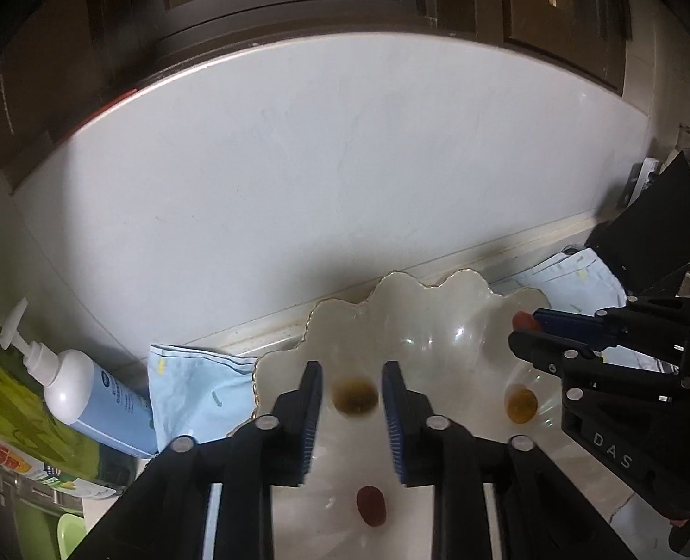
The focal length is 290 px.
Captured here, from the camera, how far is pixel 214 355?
211mm

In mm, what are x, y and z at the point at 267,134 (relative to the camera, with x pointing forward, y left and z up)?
(134, 41, 78)

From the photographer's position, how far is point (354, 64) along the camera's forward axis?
0.392 feet

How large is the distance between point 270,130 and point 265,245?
0.248 feet

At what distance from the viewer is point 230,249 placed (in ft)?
0.566

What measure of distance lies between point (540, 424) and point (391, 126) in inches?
9.76

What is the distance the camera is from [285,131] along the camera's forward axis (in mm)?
136

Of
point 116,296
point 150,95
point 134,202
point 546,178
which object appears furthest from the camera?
point 546,178

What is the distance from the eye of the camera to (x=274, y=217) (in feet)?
0.556

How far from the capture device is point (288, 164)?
0.150 metres

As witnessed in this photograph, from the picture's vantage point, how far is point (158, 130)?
10.7cm

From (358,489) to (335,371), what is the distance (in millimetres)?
94

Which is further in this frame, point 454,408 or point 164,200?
point 454,408

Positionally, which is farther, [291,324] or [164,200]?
[291,324]

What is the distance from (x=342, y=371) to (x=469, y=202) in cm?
17.2

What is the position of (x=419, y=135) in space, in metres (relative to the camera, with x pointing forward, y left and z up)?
(0.162, -0.047, 0.094)

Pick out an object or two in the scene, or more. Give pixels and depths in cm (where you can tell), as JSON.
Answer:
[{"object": "white pump bottle", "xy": [84, 399]}, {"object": "brownish-green round fruit", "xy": [354, 396], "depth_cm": 20.8}, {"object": "scalloped white bowl", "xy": [453, 298], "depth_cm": 22.1}, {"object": "amber fruit", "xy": [521, 403], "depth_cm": 17.6}]

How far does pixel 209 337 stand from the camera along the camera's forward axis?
0.216 meters
